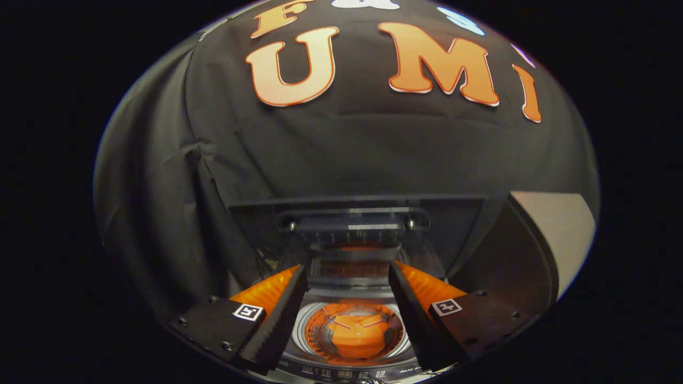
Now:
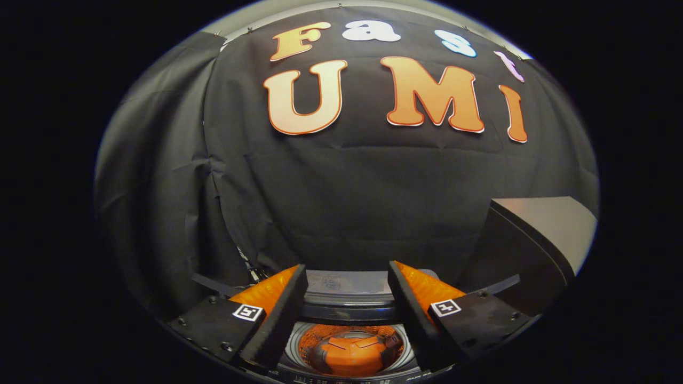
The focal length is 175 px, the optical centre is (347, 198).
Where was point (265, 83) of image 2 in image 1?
[248, 58]
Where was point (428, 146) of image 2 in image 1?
[436, 114]
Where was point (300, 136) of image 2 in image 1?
[291, 106]
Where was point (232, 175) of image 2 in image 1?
[223, 154]
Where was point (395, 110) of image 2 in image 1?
[398, 75]
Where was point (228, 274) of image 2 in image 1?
[234, 255]
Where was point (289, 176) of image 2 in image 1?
[283, 150]
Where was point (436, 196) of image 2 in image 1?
[444, 169]
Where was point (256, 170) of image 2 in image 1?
[249, 147]
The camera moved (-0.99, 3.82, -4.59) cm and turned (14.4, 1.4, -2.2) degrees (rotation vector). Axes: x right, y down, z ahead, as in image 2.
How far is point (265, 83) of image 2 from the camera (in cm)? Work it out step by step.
Match in image 1: (248, 58)
Lens distortion: too large to triangulate
Depth by eye ≈ 47.6 cm
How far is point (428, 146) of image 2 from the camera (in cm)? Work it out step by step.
Match in image 1: (436, 114)
Lens distortion: too large to triangulate
Depth by eye ≈ 50.2 cm
